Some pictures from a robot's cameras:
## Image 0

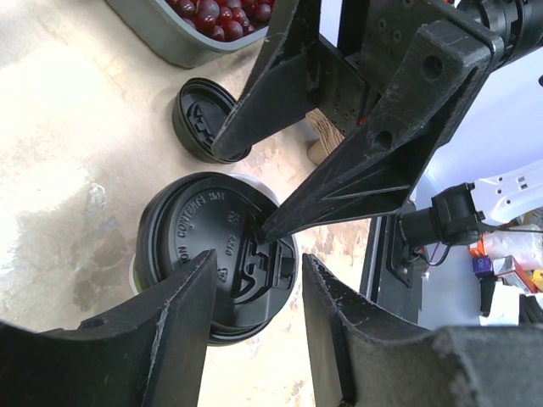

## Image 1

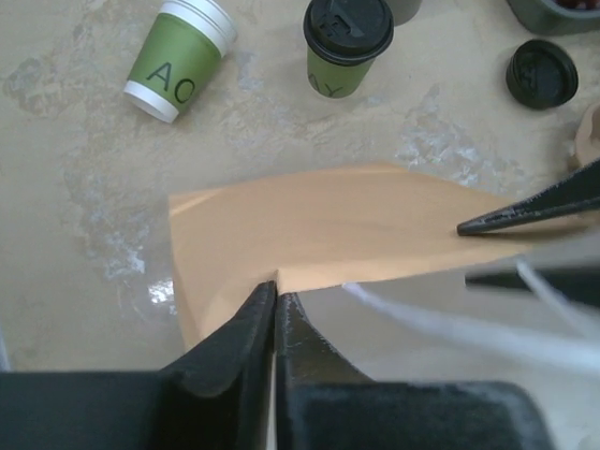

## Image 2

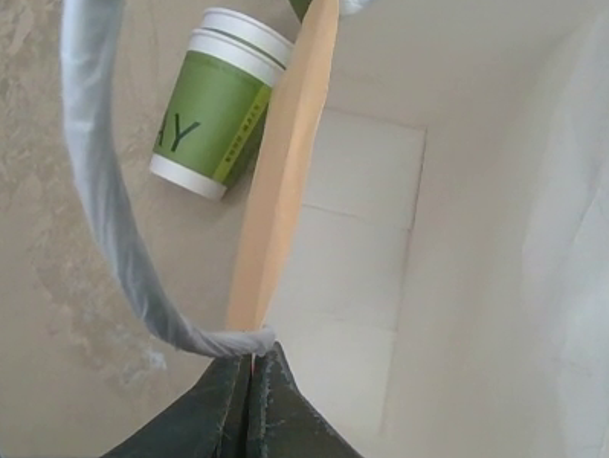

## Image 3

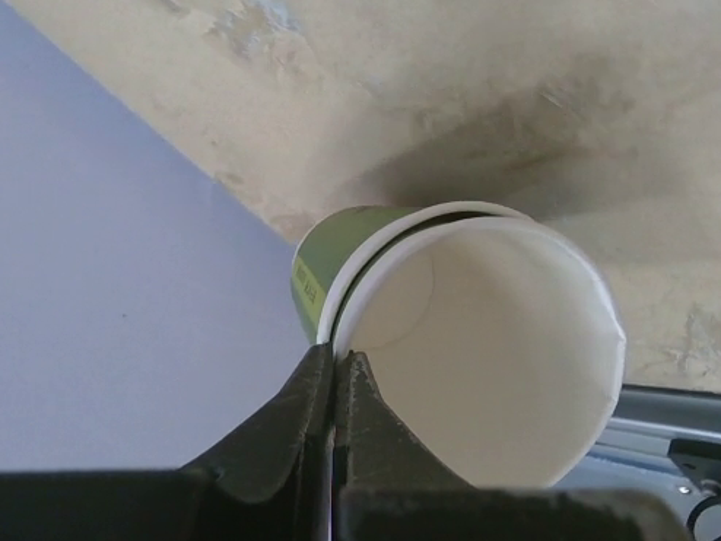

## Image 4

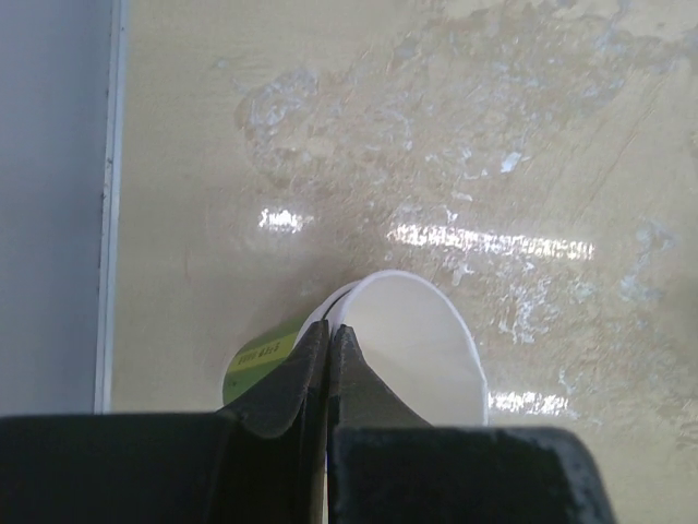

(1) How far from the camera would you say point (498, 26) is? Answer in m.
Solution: About 0.269 metres
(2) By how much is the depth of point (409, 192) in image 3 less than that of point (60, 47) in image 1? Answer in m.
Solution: 0.250 metres
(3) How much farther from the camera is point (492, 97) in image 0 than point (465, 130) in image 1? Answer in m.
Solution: 0.145 metres
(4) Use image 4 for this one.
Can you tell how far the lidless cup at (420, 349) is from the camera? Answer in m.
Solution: About 0.194 metres
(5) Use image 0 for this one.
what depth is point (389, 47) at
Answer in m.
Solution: About 0.143 metres
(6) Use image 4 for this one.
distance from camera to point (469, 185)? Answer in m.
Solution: About 0.276 metres
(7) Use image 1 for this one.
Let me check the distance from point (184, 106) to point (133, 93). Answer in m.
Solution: About 0.056 metres
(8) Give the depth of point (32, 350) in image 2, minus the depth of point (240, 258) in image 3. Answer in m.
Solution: 0.114 metres
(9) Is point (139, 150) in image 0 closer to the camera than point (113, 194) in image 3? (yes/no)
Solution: Yes
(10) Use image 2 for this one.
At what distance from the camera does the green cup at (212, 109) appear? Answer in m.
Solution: About 0.431 metres
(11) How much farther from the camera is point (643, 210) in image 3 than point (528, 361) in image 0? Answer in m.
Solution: 0.162 metres
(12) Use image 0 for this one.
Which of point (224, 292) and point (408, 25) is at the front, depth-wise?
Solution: Point (408, 25)
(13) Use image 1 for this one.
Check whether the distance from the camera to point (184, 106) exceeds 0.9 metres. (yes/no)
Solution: No
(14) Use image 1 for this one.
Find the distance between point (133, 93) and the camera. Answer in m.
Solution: About 0.443 metres
